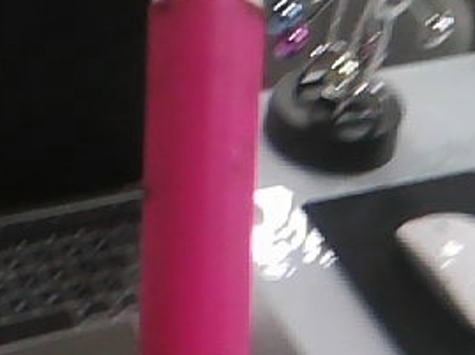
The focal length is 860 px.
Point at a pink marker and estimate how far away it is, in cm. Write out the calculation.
Position in the image: (205, 16)
Edges: (139, 322), (249, 326)
Size in pixels = √((249 − 139)² + (326 − 322)²) = 110 px
True size ≈ 1.4 cm
Distance from the camera = focal length × true size / size in pixels = 860 × 1.4 / 110 = 10.9 cm
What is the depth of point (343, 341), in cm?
52.0
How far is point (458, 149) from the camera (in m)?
0.69
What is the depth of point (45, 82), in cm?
53.3
